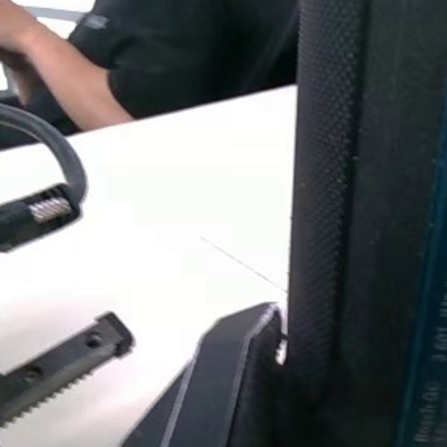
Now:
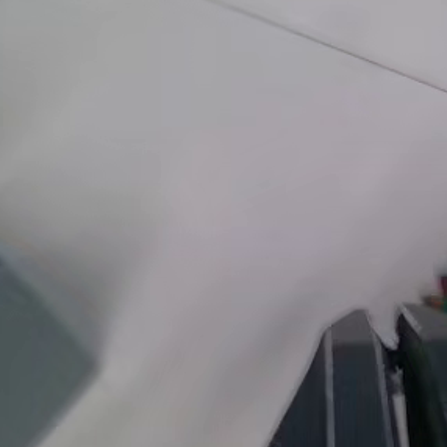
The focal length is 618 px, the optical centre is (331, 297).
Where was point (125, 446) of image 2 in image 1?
out of view
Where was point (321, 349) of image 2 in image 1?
on the gripper
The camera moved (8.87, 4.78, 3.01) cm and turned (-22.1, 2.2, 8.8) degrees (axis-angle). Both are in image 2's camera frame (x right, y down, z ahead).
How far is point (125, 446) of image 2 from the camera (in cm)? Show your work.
In image 1: out of view, so can't triangulate
Depth by eye ≈ 16.4 cm
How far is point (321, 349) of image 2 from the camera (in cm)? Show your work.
In image 1: it moves with the camera, so can't triangulate
Depth by eye ≈ 8.1 cm
